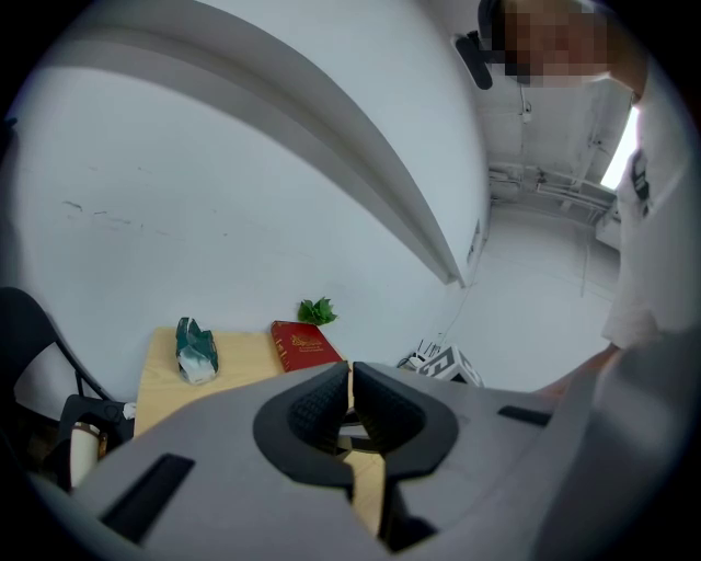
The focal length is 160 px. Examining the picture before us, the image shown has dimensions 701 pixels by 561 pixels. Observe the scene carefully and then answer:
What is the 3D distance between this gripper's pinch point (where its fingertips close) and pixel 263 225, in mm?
481

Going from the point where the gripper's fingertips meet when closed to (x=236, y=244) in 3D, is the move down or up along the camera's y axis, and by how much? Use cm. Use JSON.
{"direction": "up", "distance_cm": 15.6}

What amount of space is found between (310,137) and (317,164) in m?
0.094

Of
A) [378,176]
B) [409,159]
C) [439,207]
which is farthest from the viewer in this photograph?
[439,207]

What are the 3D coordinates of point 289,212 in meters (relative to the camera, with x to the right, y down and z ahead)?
(-0.194, -0.218, 0.484)

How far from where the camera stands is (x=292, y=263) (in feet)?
1.809

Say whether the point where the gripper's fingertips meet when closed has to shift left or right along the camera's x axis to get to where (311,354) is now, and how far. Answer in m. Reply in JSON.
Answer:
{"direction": "left", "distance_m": 0.128}

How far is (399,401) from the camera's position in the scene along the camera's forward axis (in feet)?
0.204

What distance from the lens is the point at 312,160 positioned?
1.519 ft

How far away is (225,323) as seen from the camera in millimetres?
449

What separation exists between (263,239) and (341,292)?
0.409m

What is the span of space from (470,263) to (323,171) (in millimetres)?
2320

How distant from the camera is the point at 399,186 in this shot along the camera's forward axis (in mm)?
670

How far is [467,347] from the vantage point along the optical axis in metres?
2.092

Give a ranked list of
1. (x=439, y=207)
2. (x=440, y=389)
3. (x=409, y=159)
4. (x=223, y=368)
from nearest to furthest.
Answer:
(x=440, y=389), (x=223, y=368), (x=409, y=159), (x=439, y=207)

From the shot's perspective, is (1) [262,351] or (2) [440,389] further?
(1) [262,351]

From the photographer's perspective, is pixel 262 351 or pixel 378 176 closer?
pixel 262 351

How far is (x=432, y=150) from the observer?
61.4 centimetres

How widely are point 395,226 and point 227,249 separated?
0.787 meters

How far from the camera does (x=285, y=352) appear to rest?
0.435m

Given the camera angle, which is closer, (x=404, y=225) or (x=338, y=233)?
(x=338, y=233)

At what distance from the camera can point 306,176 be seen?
1.552 ft

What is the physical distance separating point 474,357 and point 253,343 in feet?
9.161

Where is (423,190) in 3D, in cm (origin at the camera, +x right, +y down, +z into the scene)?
(32.0, -40.2, 64.5)

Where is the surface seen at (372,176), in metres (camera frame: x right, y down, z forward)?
(0.095, -0.449, 0.643)

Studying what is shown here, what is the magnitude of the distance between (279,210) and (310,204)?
4.26 inches

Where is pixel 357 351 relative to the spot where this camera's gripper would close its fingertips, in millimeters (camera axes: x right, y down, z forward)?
(36, 407, 917)
